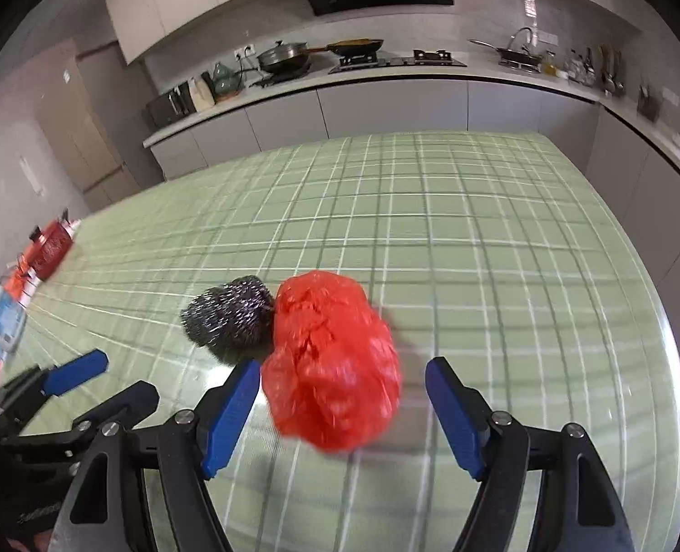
Find the steel wool scourer. Give the pixel, then the depth in centimeters. (Use none if it's out of view.) Answer: <228, 313>, 16 centimetres
Estimate depth: the crumpled red plastic bag. (in centimeters) Roughly is fine. (Use none if it's out of view.) Answer: 12 centimetres
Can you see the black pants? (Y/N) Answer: N
Tell me the distance from the viewpoint to point <312, 240>. (in centimeters) Roughly is fine. Answer: 24 centimetres
